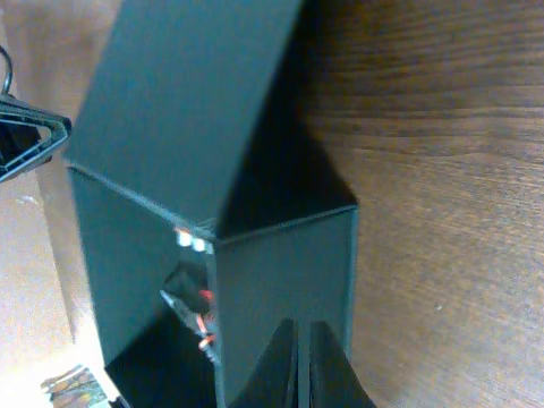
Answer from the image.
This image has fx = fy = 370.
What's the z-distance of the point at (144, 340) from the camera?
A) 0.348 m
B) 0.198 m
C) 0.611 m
A
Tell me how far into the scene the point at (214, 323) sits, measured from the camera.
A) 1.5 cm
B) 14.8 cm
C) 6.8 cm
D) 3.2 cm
B
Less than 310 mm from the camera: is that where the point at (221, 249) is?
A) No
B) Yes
B
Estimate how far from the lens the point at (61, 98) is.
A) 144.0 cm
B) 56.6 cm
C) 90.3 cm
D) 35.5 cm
B
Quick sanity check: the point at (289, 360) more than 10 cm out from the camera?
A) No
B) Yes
A
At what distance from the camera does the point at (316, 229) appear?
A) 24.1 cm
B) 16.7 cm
B
